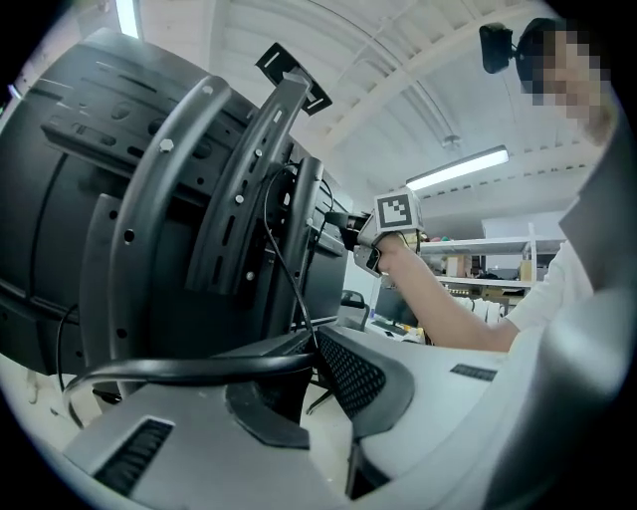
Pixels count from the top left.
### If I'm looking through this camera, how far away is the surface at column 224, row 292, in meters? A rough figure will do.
0.19 m

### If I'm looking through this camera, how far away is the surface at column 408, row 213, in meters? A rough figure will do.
0.19 m

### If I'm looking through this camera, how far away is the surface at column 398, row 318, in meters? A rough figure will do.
1.77 m

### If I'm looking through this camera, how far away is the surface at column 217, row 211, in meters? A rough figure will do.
0.18 m

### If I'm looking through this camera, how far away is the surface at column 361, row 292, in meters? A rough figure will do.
2.10 m

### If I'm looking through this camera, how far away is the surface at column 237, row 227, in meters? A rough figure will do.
0.21 m

